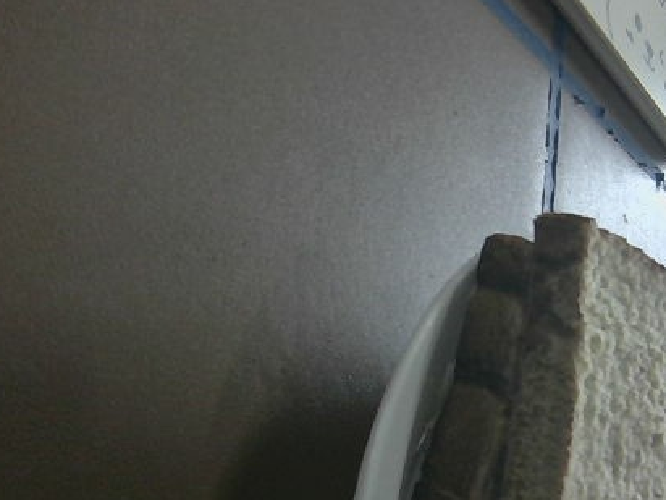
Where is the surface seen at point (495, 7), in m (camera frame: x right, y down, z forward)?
(0.062, -0.093, 0.284)

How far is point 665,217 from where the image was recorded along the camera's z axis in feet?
1.311

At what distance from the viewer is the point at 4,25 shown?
0.475 feet

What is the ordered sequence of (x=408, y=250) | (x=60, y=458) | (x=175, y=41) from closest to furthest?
(x=60, y=458), (x=175, y=41), (x=408, y=250)

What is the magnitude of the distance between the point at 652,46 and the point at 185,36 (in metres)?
0.324

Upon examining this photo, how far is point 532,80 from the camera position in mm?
300

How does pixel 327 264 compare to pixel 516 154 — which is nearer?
pixel 327 264

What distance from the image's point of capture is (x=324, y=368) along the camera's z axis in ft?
0.641

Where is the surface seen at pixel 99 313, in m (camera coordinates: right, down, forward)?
(-0.046, 0.012, 0.152)

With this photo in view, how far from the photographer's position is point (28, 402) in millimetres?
140

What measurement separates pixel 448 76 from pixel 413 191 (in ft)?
0.159

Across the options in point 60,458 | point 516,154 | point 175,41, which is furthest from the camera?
point 516,154

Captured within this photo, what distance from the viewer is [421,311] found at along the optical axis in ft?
0.752

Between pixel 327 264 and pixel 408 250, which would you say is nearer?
pixel 327 264

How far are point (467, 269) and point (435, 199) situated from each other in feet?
0.211

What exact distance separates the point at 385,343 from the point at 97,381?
3.50 inches

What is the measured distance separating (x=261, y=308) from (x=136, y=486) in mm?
49

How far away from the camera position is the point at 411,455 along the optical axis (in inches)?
6.41

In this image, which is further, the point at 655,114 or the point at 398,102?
the point at 655,114

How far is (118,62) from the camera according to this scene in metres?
0.162

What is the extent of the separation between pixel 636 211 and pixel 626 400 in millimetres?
214

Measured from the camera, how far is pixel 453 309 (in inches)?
6.89

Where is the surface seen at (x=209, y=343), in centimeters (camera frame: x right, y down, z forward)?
(-2.7, 2.1, 17.0)
